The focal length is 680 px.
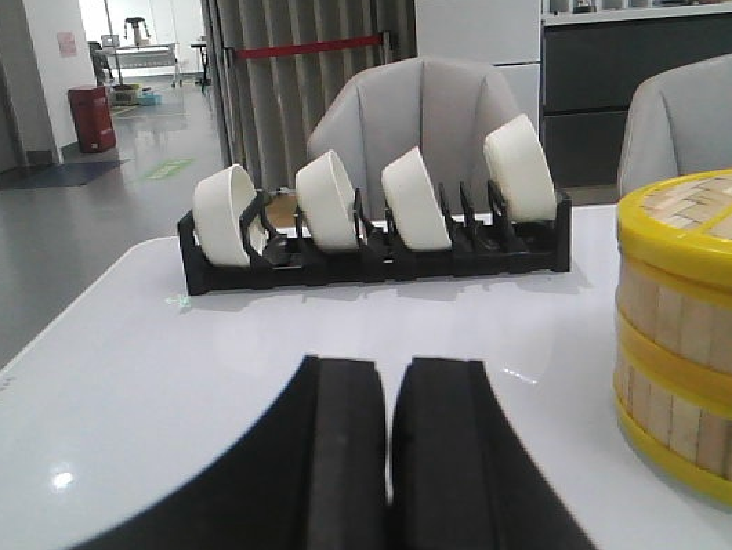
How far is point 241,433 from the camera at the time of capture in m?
0.479

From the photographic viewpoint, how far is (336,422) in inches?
3.77

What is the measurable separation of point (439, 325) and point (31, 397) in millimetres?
340

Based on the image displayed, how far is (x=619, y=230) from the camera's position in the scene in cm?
41.0

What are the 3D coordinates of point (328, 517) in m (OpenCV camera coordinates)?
(-0.004, 0.028, 0.079)

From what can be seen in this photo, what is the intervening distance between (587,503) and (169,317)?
17.39 inches

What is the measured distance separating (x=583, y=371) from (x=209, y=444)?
27.9 centimetres

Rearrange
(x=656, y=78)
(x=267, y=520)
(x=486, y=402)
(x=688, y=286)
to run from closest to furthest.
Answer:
(x=267, y=520)
(x=486, y=402)
(x=688, y=286)
(x=656, y=78)

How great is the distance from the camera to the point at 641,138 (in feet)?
3.306

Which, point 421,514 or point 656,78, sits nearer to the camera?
point 421,514

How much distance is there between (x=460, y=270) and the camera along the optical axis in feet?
2.310

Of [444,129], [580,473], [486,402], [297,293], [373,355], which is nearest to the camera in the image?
[486,402]

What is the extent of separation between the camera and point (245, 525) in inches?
2.90

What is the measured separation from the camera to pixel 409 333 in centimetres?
60.1

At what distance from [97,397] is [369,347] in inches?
8.60

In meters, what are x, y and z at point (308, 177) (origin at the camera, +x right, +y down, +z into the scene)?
(-0.061, -0.104, 0.723)

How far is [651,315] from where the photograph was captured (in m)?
0.385

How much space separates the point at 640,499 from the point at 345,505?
353 mm

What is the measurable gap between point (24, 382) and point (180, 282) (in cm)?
21.5

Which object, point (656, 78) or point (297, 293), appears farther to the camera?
point (656, 78)

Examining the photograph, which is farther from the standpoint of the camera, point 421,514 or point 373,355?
point 373,355

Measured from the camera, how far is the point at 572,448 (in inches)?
16.91

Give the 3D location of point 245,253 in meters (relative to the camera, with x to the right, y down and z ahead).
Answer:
(-0.126, -0.023, 0.712)
